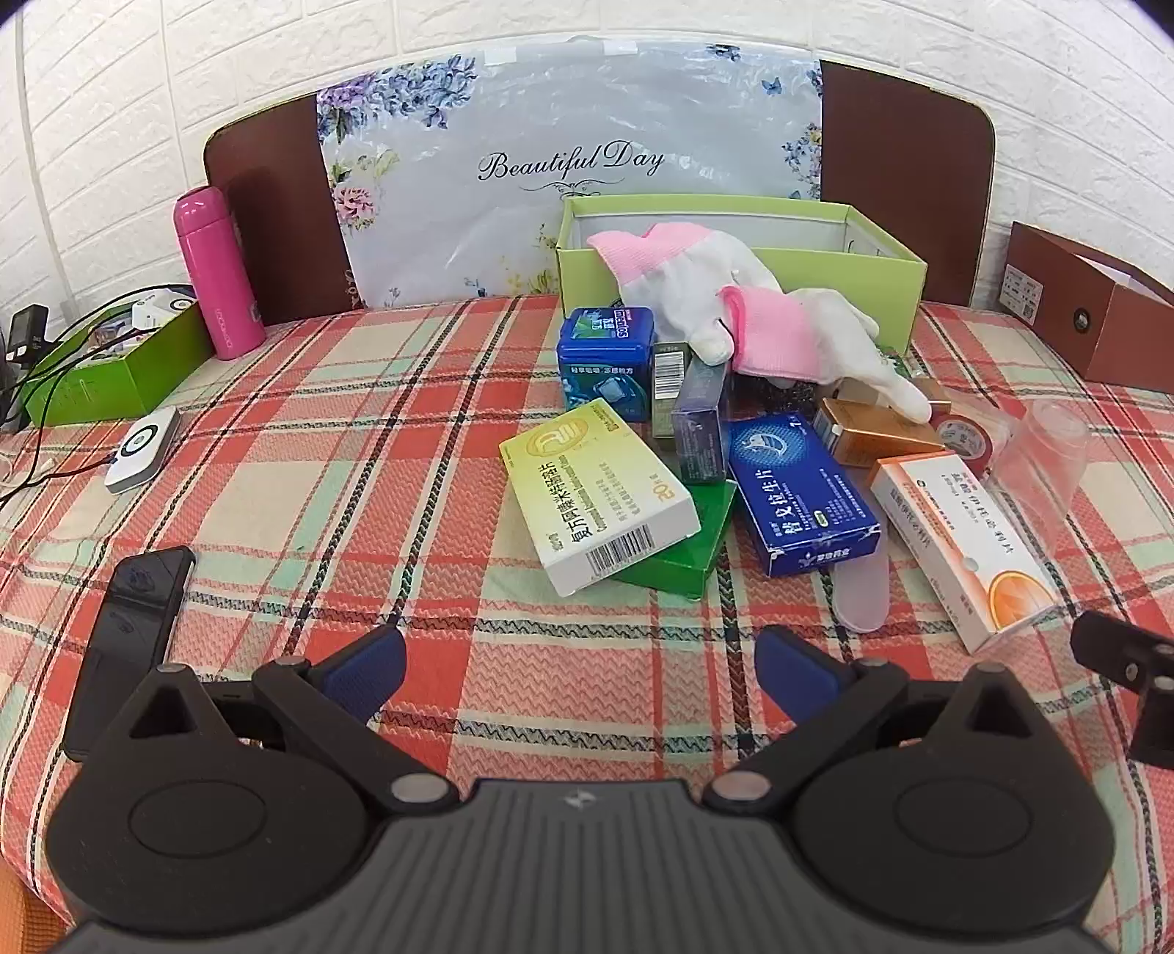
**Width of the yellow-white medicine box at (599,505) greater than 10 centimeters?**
No.

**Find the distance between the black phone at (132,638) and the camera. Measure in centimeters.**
21.9

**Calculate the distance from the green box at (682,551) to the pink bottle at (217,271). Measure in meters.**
0.536

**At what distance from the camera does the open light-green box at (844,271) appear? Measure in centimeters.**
32.9

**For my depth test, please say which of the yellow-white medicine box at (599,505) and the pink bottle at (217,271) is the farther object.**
pink bottle

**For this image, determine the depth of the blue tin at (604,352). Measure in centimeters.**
30.4

